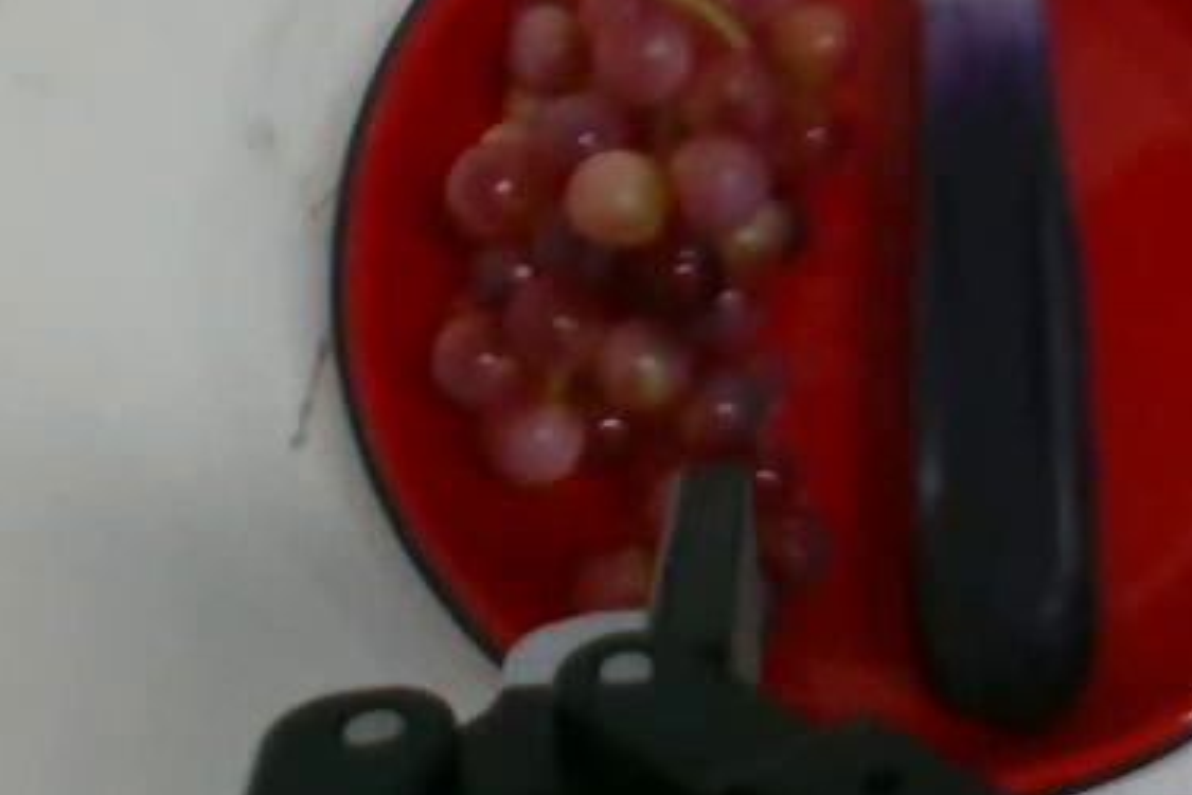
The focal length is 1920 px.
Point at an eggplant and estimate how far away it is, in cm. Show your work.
Pixel: (1002, 354)
Edge pixels: (913, 297), (1082, 297)
Apparent span = 1082 - 913 = 169 px
True span ≈ 3.6 cm
Depth = focal length * true span / apparent span = 1920 * 3.6 / 169 = 40.9 cm
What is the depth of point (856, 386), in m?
0.442
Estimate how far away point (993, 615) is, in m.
0.388
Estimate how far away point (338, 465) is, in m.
0.447
